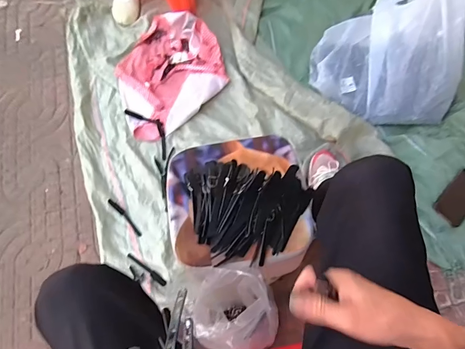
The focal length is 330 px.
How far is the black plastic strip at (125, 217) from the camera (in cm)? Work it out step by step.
Opposite edges: (108, 198), (141, 235)
Real span ≈ 13.4 cm
Span in the image = √((141 − 108)² + (235 − 198)²) = 50 px
Distance = focal length × real span ÷ span in the image = 330 × 13.4 ÷ 50 = 88.4 cm
